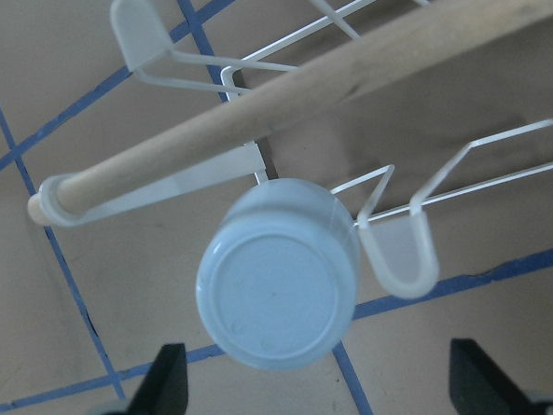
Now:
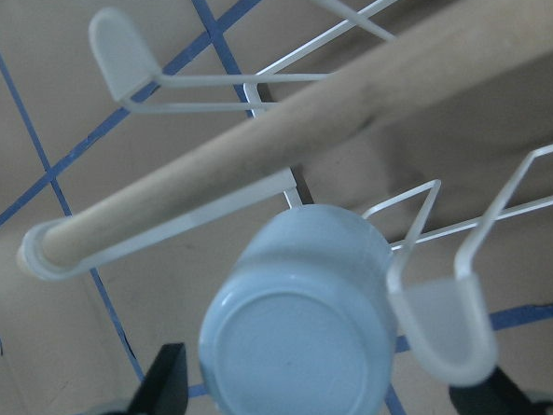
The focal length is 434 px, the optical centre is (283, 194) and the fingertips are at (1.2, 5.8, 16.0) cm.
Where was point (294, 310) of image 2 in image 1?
[279, 250]
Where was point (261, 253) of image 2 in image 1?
[247, 208]
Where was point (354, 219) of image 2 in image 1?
[322, 190]
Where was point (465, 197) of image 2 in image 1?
[413, 181]
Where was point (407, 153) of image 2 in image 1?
[366, 141]
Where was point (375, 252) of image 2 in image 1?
[340, 215]
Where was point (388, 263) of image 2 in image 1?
[351, 225]
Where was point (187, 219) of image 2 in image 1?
[175, 185]
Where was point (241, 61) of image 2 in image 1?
[219, 50]
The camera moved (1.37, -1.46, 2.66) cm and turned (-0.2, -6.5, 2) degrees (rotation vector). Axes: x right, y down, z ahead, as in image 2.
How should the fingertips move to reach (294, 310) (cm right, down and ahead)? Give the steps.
Same point in image 1: (279, 250)
Lens distortion: small
Corrected for the turn = (279, 250) rotated by (0.2, 6.5, -2) degrees = (330, 248)
Disparity in y = 248 - 310 = -62 px
Pixels from centre = 248 - 194 = 54 px
Depth = (focal length * move down - pixels from centre * move ahead) / disparity = (434 * (-1.46) - 54 * 2.66) / (-62) = (-633.64 - 143.64) / (-62) = -777.28 / (-62) = 12.5 cm
Right of the camera = (x - centre x) * depth / focal length = (294 - 283) * 12.5 / 434 = 0.3 cm
Down from the camera = (y - centre y) * depth / focal length = (310 - 194) * 12.5 / 434 = 3.3 cm
Offset = (right, down, depth) - fingertips = (0.3, 3.3, 12.5) - (1.2, 5.8, 16.0) = (-0.9, -2.5, -3.5) cm
Between the fingers? no
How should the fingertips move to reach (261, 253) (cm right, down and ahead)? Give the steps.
Same point in image 1: (247, 208)
Lens distortion: small
Corrected for the turn = (247, 208) rotated by (0.2, 6.5, -2) degrees = (297, 207)
Disparity in y = 207 - 253 = -46 px
Pixels from centre = 207 - 194 = 13 px
Depth = (focal length * move down - pixels from centre * move ahead) / disparity = (434 * (-1.46) - 13 * 2.66) / (-46) = (-633.64 - 34.58) / (-46) = -668.22 / (-46) = 14.5 cm
Right of the camera = (x - centre x) * depth / focal length = (261 - 283) * 14.5 / 434 = -0.7 cm
Down from the camera = (y - centre y) * depth / focal length = (253 - 194) * 14.5 / 434 = 2.0 cm
Offset = (right, down, depth) - fingertips = (-0.7, 2.0, 14.5) - (1.2, 5.8, 16.0) = (-1.9, -3.8, -1.5) cm
Between the fingers? no
